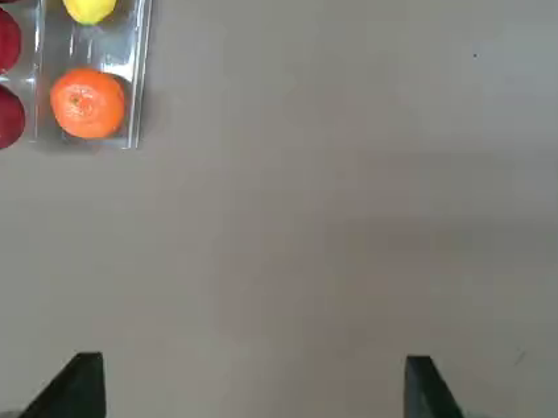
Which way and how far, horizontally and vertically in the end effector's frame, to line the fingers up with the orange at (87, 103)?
left: 20.1 cm, up: 9.9 cm
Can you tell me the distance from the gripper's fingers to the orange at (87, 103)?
44.2 cm
